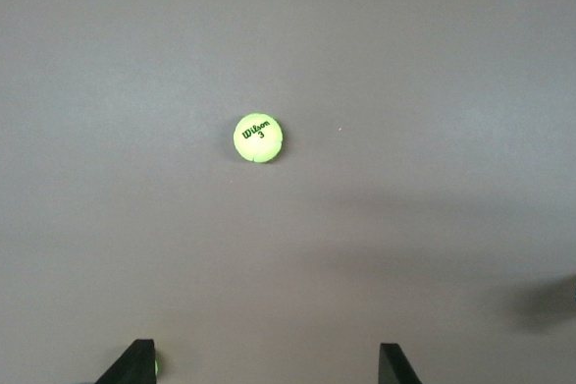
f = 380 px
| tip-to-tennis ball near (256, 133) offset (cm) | 3.8 left, 14.9 up and 36.4 forward |
